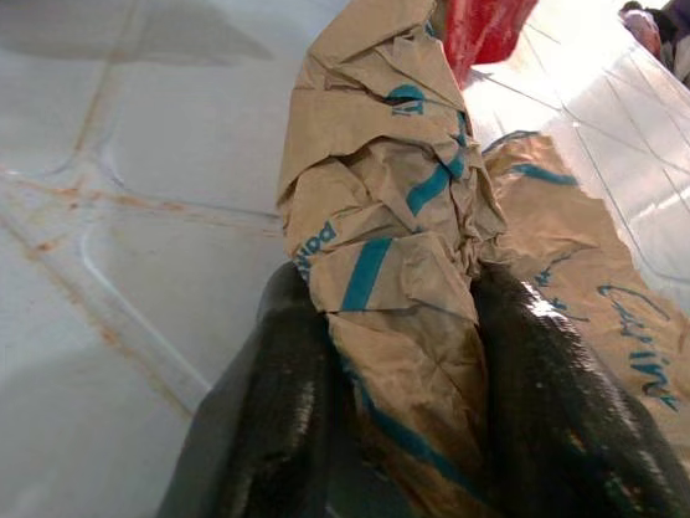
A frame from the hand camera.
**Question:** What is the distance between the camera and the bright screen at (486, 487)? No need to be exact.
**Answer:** I can't tell, because I don't see any bright screen.

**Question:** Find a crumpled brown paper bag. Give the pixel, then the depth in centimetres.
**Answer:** (394, 262), 7 centimeters

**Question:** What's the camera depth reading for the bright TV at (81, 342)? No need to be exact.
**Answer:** I don't see a bright TV.

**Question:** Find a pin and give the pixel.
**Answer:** I don't see a pin.

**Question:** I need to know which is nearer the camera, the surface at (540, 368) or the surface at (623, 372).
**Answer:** Of the surface at (540, 368) and the surface at (623, 372), the one in front from the camera's view is the surface at (540, 368).

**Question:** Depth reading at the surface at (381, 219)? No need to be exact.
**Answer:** The range from the camera to the surface at (381, 219) is 8 centimeters.

